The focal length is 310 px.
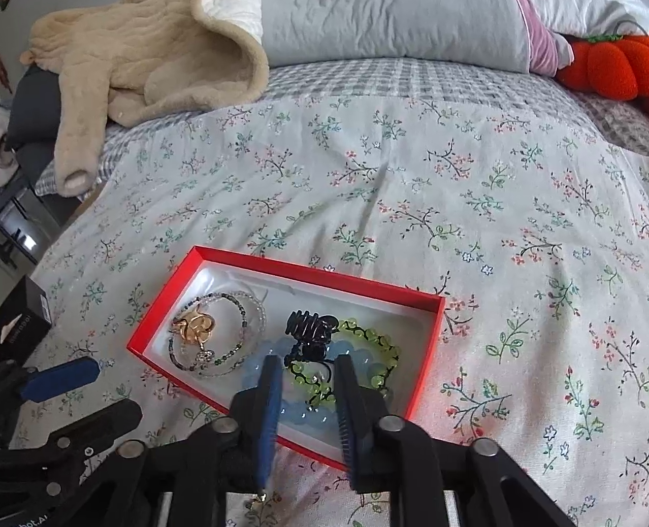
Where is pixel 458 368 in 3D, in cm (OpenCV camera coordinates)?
(8.5, 6.4, 17.5)

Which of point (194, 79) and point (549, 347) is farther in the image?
point (194, 79)

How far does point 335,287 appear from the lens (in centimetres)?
18.0

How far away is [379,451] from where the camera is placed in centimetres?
7.0

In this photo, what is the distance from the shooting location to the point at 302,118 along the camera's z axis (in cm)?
39.4

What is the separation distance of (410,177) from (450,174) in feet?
0.154

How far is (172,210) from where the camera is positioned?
0.366 m

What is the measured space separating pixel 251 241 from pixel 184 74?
0.658 metres

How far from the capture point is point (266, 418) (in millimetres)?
79

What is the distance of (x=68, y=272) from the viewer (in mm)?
337

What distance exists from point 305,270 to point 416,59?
2.030 ft

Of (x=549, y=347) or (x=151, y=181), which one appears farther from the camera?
(x=151, y=181)

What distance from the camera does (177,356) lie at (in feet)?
0.605

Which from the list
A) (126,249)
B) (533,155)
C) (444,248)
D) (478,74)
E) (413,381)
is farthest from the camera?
(478,74)

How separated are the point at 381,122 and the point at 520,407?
1.116 ft

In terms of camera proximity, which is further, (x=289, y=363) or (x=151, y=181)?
(x=151, y=181)

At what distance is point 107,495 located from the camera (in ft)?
0.140

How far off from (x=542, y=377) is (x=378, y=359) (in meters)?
0.115

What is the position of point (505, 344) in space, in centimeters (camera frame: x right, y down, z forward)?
(12.1, 5.1, 17.7)

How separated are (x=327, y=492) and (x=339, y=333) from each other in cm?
9.2

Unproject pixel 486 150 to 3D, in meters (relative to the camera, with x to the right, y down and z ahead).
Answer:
(0.187, -0.133, 0.309)

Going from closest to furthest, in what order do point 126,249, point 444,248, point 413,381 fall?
point 413,381
point 444,248
point 126,249

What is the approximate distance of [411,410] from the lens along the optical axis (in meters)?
0.114
